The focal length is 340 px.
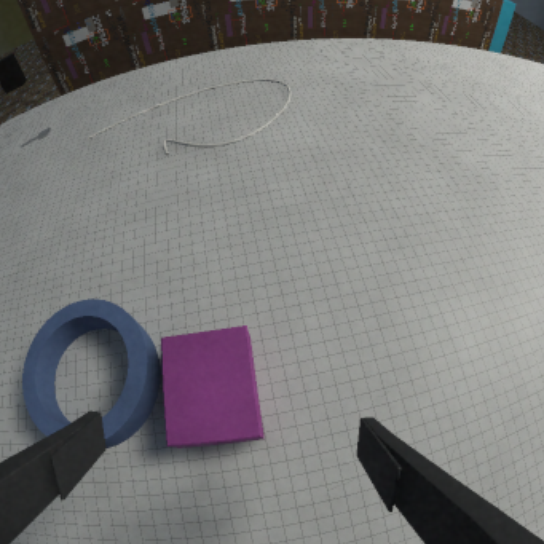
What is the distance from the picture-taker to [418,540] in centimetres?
14.8

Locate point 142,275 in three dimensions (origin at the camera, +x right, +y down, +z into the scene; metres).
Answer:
(-0.100, 0.001, 0.253)

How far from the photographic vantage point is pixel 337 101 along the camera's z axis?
36.5 centimetres

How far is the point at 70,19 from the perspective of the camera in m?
0.551

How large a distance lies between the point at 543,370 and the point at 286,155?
290 mm

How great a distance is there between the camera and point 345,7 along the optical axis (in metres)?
0.677

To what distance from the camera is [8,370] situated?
8.42 inches

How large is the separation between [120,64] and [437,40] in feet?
2.869

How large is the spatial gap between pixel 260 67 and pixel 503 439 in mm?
496

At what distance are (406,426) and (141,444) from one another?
0.169 meters

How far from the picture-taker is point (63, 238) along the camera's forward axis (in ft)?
0.917

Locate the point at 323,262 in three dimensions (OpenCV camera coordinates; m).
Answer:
(0.038, -0.007, 0.250)

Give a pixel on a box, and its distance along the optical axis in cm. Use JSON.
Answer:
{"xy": [209, 388], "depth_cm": 18.2}

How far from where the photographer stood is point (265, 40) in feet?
2.421

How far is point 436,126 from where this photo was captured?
0.340 meters

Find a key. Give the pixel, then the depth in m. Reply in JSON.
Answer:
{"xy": [40, 136], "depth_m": 0.382}
